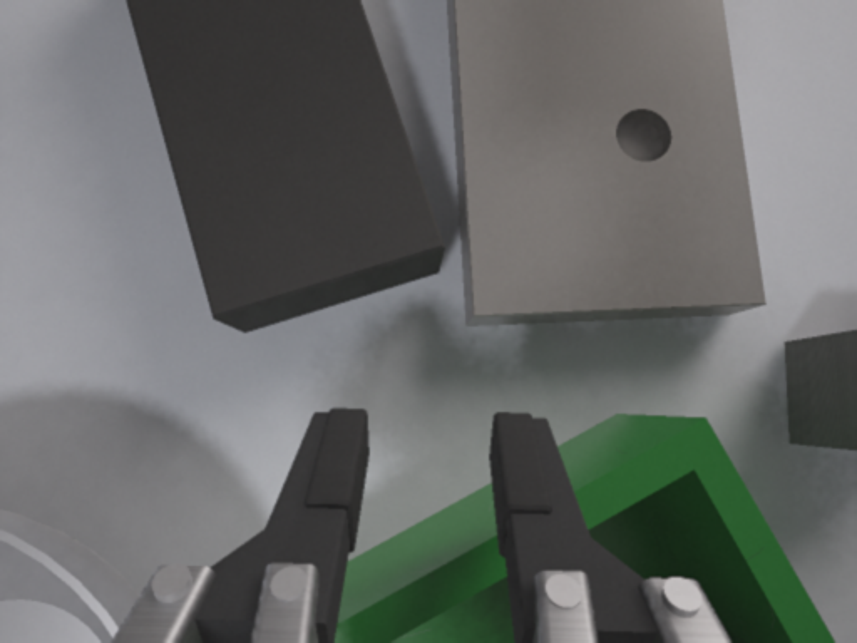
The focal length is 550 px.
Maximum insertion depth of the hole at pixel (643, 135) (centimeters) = 0.6
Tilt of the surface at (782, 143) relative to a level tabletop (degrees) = 0
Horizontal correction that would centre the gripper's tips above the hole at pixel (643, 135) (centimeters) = 10.2
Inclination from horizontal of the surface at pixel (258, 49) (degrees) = 0
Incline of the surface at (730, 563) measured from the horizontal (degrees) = 90
